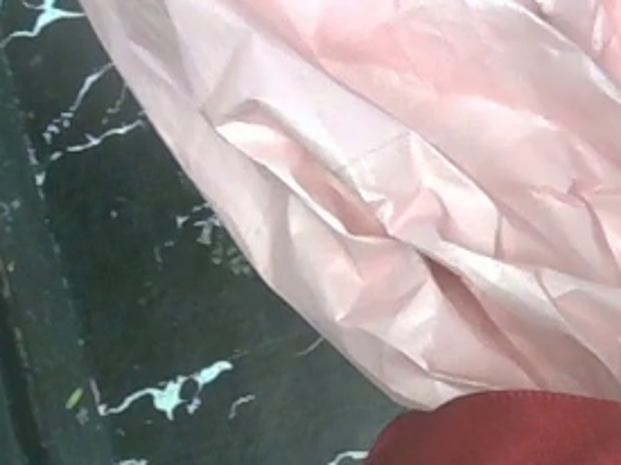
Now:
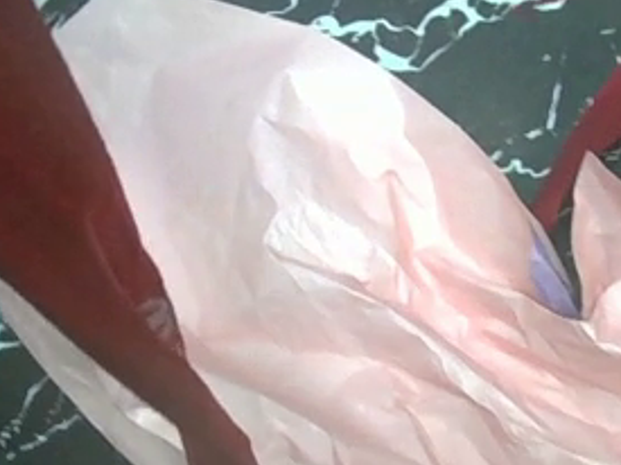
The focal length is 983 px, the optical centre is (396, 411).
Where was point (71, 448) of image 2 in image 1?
[128, 159]
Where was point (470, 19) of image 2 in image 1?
out of view
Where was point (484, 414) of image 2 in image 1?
out of view
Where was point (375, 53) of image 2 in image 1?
out of view
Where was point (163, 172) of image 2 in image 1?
out of view
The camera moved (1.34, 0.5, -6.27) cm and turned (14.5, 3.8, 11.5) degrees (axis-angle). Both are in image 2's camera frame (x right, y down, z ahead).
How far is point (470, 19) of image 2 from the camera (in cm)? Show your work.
Same point in image 1: out of view, so can't triangulate
Depth by eye ~ 34.5 cm
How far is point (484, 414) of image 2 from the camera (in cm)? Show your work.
Same point in image 1: out of view, so can't triangulate
Depth by eye ~ 25.1 cm
